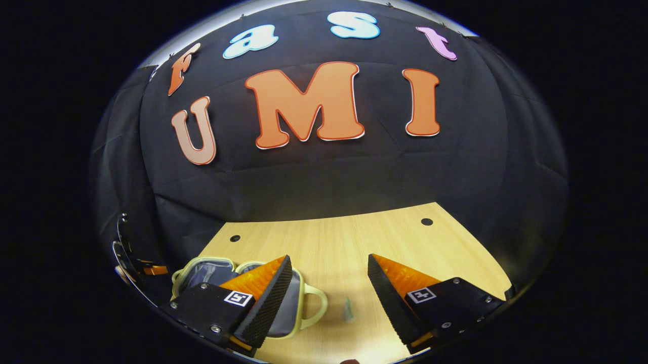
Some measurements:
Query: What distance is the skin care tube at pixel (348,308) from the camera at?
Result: 0.307 m
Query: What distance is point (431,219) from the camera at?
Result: 0.588 m
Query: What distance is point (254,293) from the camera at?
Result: 0.081 m
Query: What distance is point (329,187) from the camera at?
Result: 0.643 m
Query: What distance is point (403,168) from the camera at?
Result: 0.594 m
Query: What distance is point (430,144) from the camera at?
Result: 0.530 m
